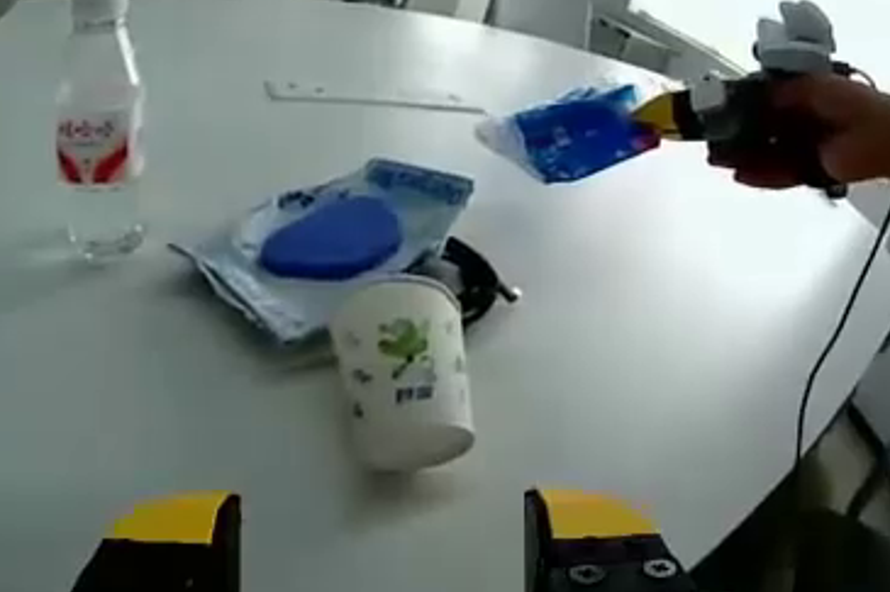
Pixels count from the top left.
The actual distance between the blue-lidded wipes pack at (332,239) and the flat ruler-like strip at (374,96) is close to 0.34 m.
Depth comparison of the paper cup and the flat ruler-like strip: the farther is the flat ruler-like strip.
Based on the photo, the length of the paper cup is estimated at 0.09 m.
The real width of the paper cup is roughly 0.06 m.
